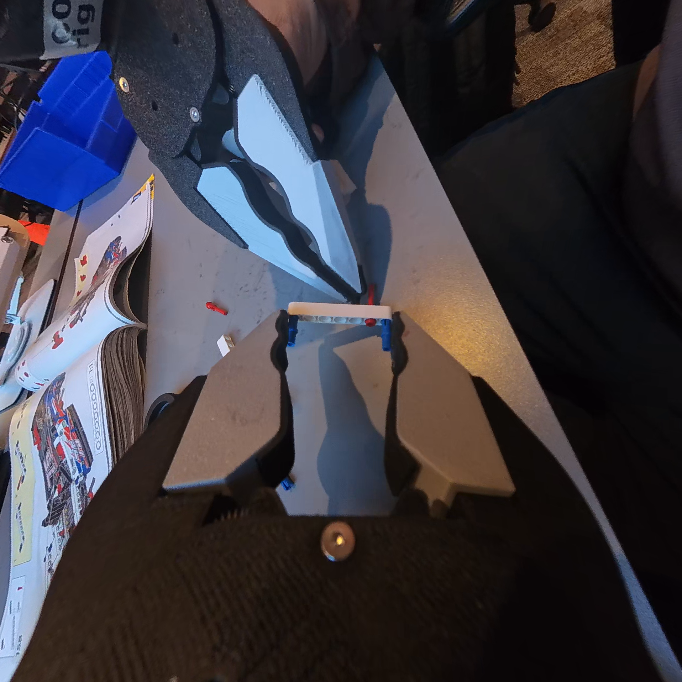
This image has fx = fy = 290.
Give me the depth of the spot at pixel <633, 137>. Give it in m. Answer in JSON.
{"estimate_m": 0.168}
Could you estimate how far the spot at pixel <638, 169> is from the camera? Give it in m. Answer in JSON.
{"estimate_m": 0.167}
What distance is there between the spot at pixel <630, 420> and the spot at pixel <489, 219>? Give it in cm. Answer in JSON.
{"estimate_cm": 16.9}
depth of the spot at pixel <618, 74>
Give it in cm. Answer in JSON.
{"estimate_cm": 21.9}
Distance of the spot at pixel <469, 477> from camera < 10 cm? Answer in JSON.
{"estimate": true}
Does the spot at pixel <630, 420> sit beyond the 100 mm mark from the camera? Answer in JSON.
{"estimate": true}
